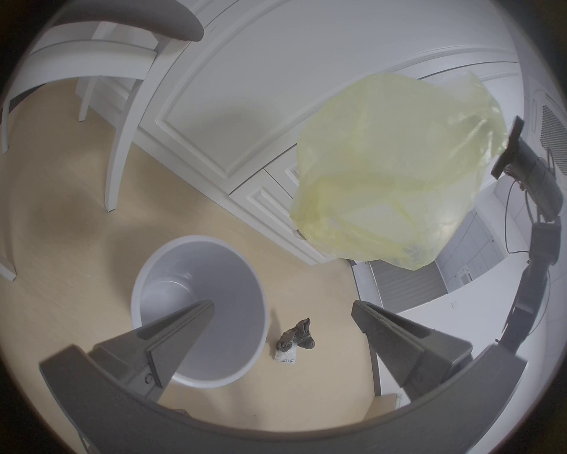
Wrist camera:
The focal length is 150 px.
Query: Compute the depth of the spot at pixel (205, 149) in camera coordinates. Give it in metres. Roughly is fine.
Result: I'd estimate 0.41 m.
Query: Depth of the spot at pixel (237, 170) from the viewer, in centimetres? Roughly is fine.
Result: The camera is 48 cm from the spot at pixel (237, 170).
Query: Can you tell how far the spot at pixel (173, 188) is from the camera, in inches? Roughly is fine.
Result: The spot at pixel (173, 188) sits about 18 in away.
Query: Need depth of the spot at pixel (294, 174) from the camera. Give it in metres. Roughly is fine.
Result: Maybe 0.50 m.
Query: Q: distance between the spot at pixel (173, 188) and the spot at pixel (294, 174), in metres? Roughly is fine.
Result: They're about 0.42 m apart.
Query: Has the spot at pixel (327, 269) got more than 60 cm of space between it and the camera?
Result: Yes.
